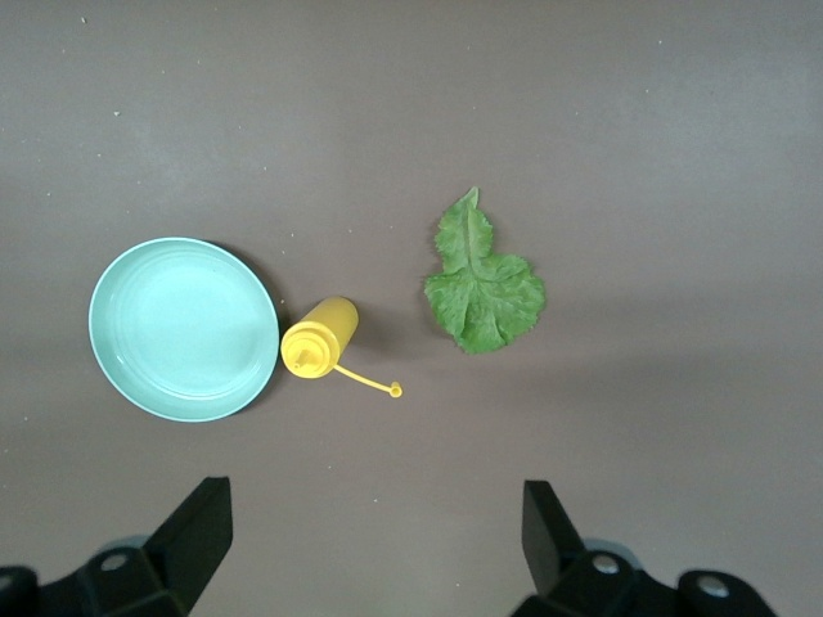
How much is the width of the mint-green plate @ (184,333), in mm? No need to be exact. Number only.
197

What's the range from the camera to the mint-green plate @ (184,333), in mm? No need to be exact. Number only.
537

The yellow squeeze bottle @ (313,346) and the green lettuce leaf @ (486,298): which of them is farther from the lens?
green lettuce leaf

